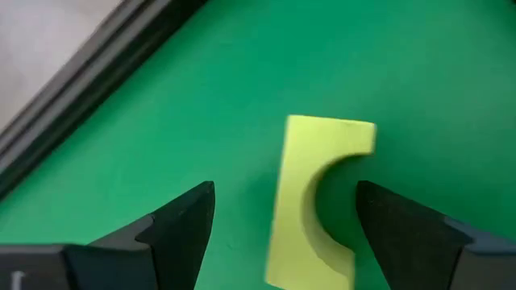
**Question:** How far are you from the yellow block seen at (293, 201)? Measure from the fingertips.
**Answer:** ~0.9 in

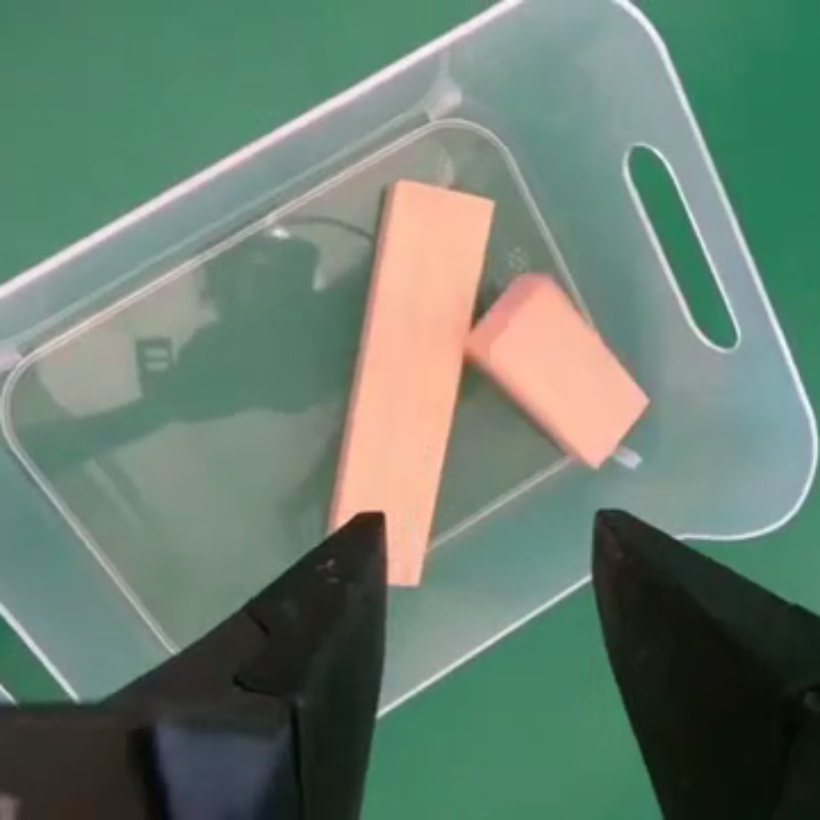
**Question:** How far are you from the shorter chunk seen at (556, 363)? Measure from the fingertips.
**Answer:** ~4.9 in

